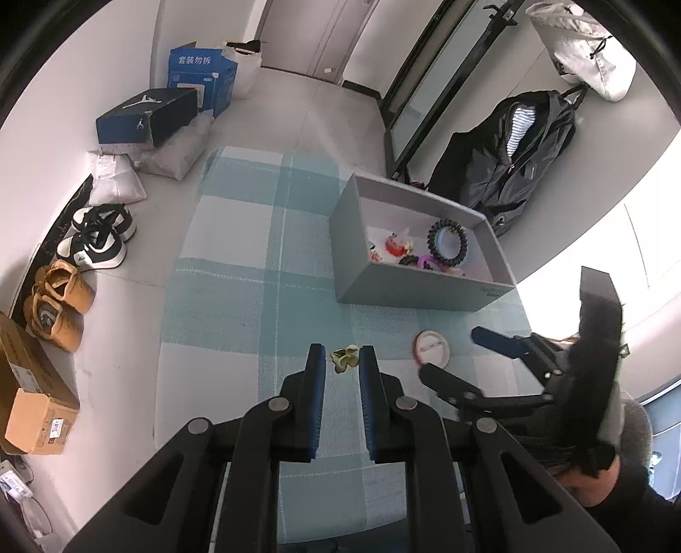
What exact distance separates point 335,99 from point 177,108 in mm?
1330

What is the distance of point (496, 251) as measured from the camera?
0.26 metres

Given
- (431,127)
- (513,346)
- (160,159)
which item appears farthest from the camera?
(431,127)

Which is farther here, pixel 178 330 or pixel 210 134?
pixel 210 134

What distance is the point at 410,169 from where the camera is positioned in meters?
1.04

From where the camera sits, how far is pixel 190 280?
0.18m

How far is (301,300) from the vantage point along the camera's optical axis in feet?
0.69

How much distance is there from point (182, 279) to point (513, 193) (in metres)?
0.61

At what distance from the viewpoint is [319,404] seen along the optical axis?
0.08 m

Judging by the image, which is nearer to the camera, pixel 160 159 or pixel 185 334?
pixel 185 334

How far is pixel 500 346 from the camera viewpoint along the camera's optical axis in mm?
210

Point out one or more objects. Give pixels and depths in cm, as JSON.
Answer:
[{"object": "box", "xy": [404, 289], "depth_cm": 21.1}, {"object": "checked tablecloth", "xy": [238, 277], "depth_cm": 19.8}, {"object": "small yellow-green trinket", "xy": [344, 360], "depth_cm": 12.2}, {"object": "dark jacket", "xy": [523, 161], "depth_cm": 39.7}, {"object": "badge", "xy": [431, 348], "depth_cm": 23.4}]

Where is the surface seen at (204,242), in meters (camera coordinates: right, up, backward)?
(-0.115, 0.040, -0.199)

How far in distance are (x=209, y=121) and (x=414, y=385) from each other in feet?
3.66

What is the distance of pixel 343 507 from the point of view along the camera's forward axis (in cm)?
14.1

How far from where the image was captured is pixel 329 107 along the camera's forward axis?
56.41 inches

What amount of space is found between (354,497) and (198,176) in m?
0.97

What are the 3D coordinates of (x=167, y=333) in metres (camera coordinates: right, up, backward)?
(-0.122, -0.031, -0.155)
